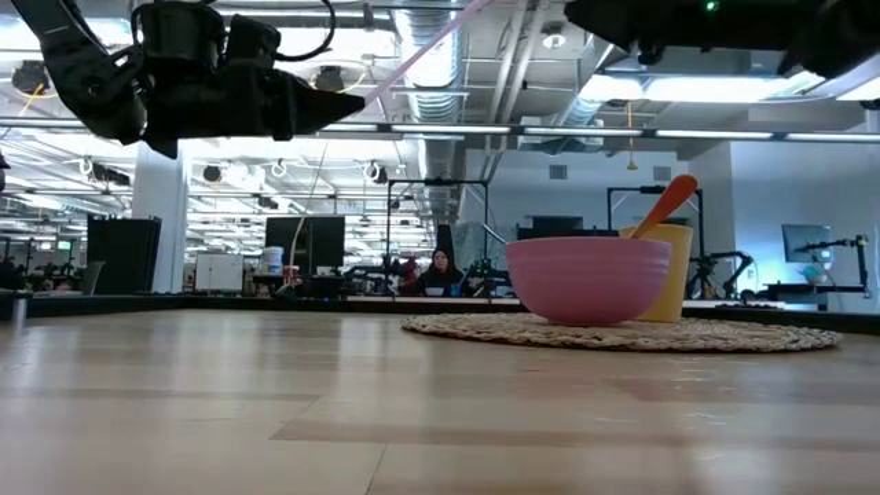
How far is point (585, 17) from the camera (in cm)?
45.2
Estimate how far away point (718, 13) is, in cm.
39.6
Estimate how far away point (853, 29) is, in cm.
36.7
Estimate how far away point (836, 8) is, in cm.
37.6
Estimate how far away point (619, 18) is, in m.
0.431
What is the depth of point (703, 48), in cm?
43.5
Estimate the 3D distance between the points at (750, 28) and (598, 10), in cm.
13.2
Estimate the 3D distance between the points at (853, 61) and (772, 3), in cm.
9.1
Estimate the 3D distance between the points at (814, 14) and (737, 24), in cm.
5.5
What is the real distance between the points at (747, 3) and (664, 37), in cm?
6.5
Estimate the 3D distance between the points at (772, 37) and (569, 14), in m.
0.181
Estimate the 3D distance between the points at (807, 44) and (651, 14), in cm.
13.5
